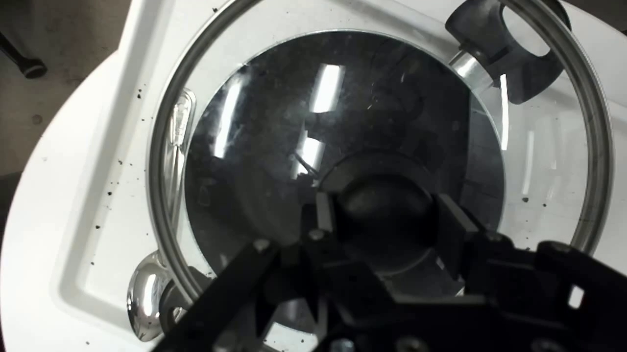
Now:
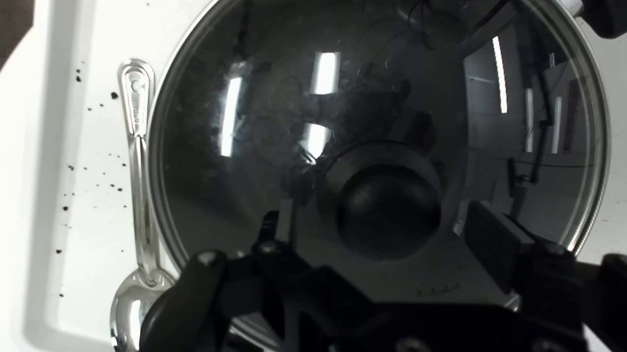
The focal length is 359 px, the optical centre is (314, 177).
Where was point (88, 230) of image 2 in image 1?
[124, 213]
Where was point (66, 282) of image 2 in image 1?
[98, 253]
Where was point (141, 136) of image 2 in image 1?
[178, 145]
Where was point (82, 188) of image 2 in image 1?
[125, 180]
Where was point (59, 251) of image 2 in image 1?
[97, 227]
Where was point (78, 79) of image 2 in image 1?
[139, 96]
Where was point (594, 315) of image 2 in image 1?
on the gripper
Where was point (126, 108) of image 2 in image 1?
[170, 123]
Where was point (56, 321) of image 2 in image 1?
[84, 284]
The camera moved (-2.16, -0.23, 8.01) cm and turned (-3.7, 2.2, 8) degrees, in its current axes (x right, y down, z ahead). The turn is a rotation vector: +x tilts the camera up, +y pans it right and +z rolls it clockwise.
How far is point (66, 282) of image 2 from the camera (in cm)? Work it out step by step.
Same point in image 1: (98, 253)
Lens distortion: small
Corrected for the turn = (98, 253) rotated by (3.7, -2.2, -8) degrees = (93, 261)
Shift in x = 93 - 66 = 27 px
Pixels from centre = 93 - 314 = -221 px
Depth = (focal length * move right - pixels from centre * move ahead) / shift = (359 * (-2.16) - (-221) * 8.01) / 27 = (-775.44 - (-1770.21)) / 27 = 994.77 / 27 = 36.8 cm
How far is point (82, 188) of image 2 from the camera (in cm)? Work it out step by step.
Same point in image 1: (125, 180)
Lens distortion: small
Corrected for the turn = (125, 180) rotated by (3.7, -2.2, -8) degrees = (108, 185)
Shift in x = 108 - 82 = 26 px
Pixels from centre = 108 - 314 = -206 px
Depth = (focal length * move right - pixels from centre * move ahead) / shift = (359 * (-2.16) - (-206) * 8.01) / 26 = (-775.44 - (-1650.06)) / 26 = 874.62 / 26 = 33.6 cm
